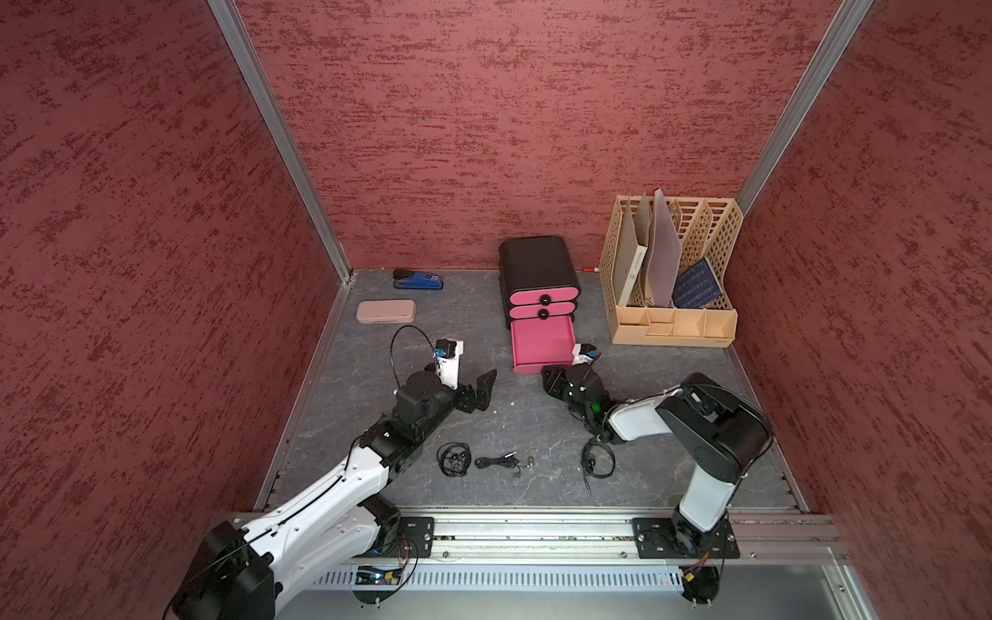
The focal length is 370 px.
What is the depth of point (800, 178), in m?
0.869
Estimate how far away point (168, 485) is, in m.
0.621
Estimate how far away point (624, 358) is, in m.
1.047
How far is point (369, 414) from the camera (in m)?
0.921
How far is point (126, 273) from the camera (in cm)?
55.0
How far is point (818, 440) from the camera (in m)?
0.813
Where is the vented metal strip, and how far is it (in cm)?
(414, 579), 71.5 cm
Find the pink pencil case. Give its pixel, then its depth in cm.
(368, 311), 110.4 cm
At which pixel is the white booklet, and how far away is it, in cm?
(640, 252), 88.0 cm
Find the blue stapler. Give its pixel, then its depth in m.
(408, 279), 1.195 m
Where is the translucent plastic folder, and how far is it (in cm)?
(663, 258), 104.9 cm
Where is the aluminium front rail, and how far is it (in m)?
(587, 539), 0.768 m
